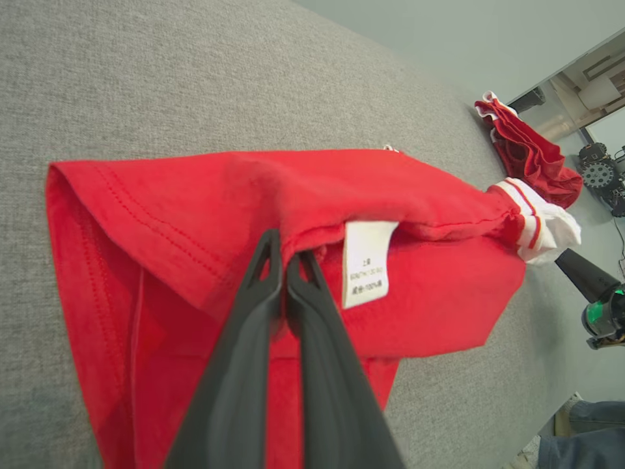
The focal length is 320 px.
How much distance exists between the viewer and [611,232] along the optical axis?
2.474 meters

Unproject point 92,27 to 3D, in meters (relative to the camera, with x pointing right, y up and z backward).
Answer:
(-0.118, 0.113, -0.151)

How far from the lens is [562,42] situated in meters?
0.887

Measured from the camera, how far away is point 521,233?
0.940 ft

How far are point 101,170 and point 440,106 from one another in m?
0.394

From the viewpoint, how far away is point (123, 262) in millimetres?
125

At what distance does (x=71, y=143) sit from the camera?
126mm

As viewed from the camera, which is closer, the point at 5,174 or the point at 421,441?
the point at 5,174

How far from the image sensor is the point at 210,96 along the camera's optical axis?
18.2 centimetres

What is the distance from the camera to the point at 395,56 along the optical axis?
409mm

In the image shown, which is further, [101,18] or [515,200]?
[515,200]

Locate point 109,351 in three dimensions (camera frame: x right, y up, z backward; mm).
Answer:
(-78, -46, -115)

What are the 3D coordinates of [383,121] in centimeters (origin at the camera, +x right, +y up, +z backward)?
(6.4, 10.2, -29.3)

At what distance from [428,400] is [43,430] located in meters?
0.207

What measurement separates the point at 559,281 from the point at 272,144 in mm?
422

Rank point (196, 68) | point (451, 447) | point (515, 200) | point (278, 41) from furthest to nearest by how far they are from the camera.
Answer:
1. point (515, 200)
2. point (278, 41)
3. point (451, 447)
4. point (196, 68)

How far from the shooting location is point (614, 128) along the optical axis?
3.062m

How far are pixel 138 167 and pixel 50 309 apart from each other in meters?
0.070

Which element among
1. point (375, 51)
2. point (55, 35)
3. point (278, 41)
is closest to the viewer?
point (55, 35)

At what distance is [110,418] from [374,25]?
837mm

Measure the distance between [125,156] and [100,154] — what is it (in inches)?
0.42

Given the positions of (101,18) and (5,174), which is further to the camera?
(101,18)

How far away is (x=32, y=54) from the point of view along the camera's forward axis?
0.418 feet
